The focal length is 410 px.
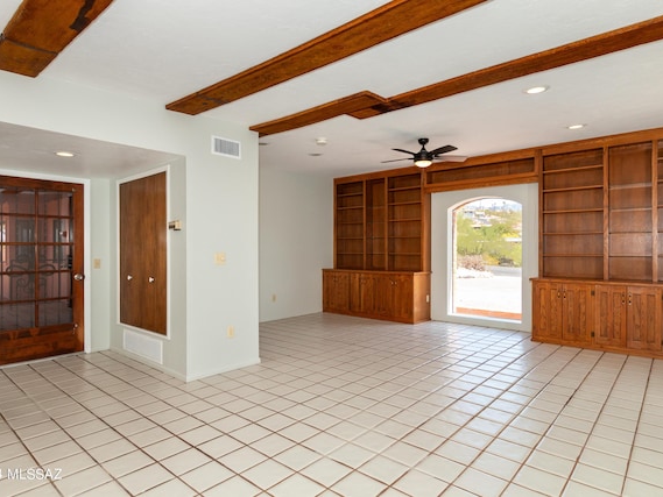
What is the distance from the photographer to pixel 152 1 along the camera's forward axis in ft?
7.48

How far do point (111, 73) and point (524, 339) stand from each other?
5.85 m

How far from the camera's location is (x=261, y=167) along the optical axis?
7.21 metres

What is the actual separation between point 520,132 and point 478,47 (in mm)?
2558

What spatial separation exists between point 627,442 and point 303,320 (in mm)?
5269

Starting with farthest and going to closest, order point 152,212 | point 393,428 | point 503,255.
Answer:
1. point 503,255
2. point 152,212
3. point 393,428

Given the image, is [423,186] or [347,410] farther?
[423,186]

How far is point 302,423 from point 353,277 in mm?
4888

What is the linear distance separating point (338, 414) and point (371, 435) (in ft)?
1.40

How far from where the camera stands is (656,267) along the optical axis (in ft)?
16.7

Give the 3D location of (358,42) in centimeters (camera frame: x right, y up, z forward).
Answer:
(17, 131, 264)

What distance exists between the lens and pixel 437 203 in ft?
24.1

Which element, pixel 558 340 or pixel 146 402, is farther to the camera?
pixel 558 340

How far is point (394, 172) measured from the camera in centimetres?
764

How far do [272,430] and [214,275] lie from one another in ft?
6.12

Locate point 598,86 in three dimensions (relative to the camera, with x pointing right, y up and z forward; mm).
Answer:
(2314, 1404, 3584)

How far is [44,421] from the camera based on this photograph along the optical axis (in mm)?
3207

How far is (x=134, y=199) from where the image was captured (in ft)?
16.4

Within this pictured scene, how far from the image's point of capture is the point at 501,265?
6.80m

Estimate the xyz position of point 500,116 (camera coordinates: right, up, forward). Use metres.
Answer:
(1.80, 1.41, 4.42)

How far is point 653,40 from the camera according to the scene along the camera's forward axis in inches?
106

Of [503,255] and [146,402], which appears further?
[503,255]

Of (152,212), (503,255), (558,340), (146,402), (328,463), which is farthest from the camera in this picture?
(503,255)
